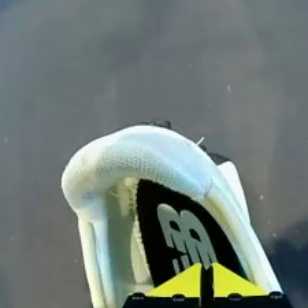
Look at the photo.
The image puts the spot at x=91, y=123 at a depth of 22.4 cm.
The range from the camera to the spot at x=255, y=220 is 18.5 cm.
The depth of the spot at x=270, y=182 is 18.9 cm.
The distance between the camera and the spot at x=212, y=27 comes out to 22.5 cm.
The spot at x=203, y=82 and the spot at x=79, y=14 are 14.5 cm apart.
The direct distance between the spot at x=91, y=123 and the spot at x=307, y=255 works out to 18.8 cm.
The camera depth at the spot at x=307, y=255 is 17.2 cm.
